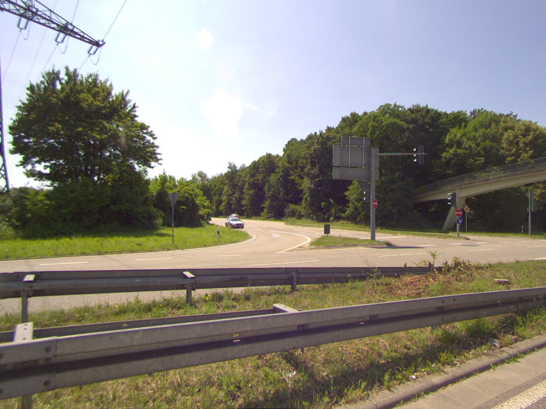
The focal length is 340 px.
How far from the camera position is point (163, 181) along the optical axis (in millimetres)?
32047

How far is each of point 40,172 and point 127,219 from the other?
9.04 m

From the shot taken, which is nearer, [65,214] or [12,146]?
[65,214]

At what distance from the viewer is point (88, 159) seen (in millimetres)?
22656

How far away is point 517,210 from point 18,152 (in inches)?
2185

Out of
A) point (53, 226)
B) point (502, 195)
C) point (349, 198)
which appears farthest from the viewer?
point (349, 198)

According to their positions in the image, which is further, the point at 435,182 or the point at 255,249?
the point at 435,182

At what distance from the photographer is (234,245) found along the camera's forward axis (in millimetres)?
18745

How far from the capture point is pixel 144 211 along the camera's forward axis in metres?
26.5

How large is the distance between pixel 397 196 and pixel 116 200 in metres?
39.2

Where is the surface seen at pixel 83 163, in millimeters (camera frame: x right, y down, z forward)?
(-12846, -2637, 22487)

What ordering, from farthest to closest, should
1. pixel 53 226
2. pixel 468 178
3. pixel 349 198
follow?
pixel 349 198 → pixel 468 178 → pixel 53 226

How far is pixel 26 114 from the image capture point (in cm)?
2252

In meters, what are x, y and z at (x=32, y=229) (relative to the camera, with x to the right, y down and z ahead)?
(-13.18, 1.32, 18.14)

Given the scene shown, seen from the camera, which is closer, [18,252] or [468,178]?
[18,252]

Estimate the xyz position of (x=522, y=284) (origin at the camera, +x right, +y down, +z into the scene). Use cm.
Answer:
(486, 150, 662)

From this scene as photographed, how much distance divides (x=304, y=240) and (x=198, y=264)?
12.9m

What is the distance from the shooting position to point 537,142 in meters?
48.0

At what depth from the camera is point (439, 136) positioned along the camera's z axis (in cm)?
5373

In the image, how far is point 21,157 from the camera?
2227cm

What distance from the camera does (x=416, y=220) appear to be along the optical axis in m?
48.6

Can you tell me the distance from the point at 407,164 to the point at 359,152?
38489 mm

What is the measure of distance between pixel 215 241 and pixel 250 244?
2.99 m
